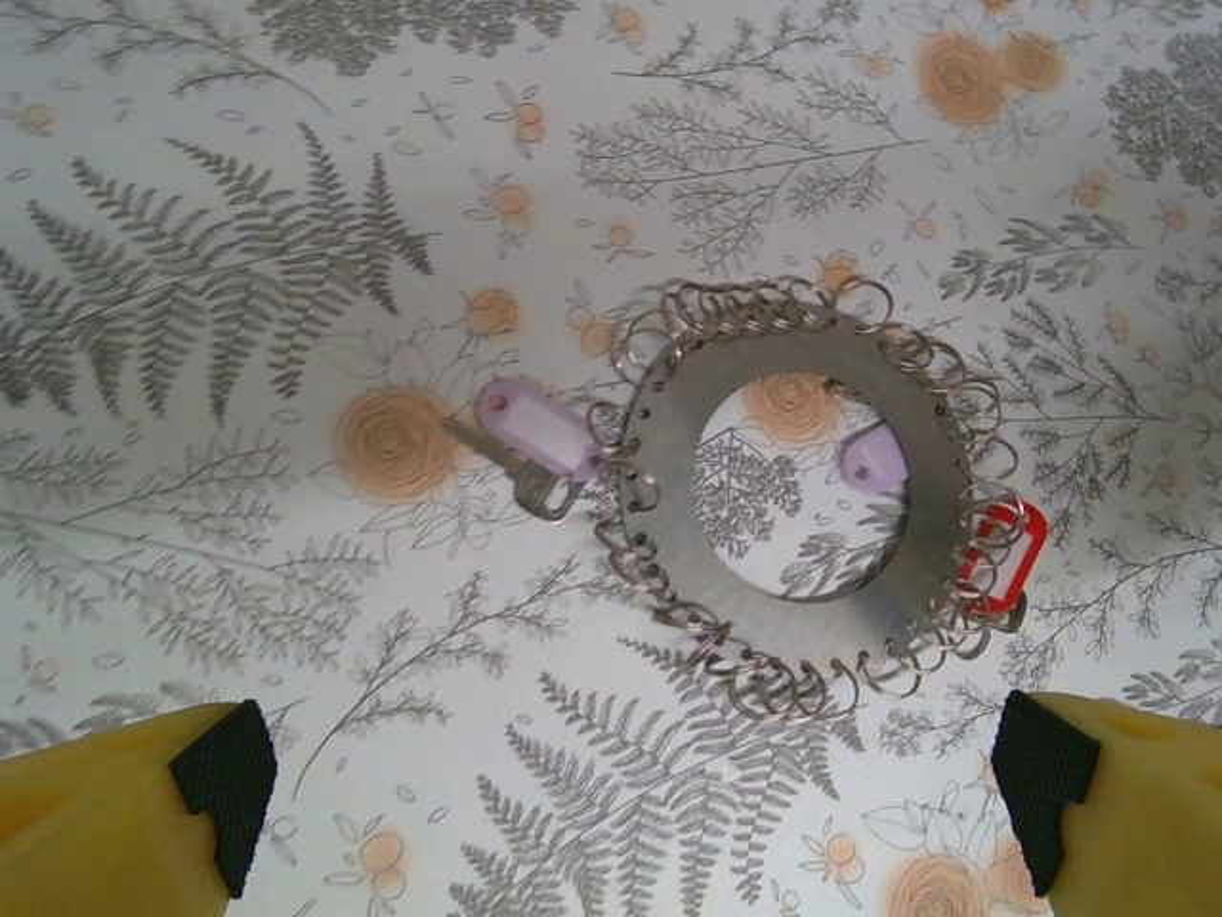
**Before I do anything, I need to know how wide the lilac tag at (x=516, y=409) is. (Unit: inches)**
0.8 inches

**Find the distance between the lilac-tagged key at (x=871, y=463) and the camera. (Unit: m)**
0.284 meters

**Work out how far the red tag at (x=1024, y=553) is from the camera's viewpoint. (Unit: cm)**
28.5 centimeters

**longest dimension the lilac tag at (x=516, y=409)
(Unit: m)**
0.046 meters

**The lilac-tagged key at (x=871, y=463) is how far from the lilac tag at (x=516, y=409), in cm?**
13.6 centimeters

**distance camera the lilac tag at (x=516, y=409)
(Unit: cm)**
25.9 centimeters

